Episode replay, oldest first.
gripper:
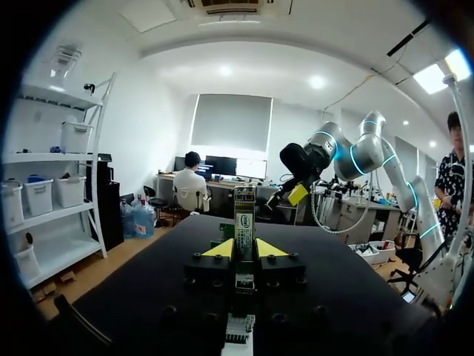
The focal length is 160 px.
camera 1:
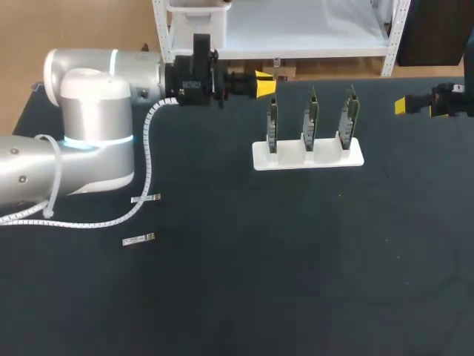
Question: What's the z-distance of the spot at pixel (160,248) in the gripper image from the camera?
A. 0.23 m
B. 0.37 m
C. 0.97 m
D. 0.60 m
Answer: B.

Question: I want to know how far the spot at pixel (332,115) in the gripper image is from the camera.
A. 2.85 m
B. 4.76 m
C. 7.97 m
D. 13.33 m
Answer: A.

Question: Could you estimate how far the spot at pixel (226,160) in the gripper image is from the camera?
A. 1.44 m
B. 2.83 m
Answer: B.

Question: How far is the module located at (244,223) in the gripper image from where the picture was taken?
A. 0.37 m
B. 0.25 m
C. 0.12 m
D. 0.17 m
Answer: C.

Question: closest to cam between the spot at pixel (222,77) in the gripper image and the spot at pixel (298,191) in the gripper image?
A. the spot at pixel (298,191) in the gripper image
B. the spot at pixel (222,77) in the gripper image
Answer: A.

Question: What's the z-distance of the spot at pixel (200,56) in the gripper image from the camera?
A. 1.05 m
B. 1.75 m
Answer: B.

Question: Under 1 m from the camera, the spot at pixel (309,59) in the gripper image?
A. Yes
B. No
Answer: B.

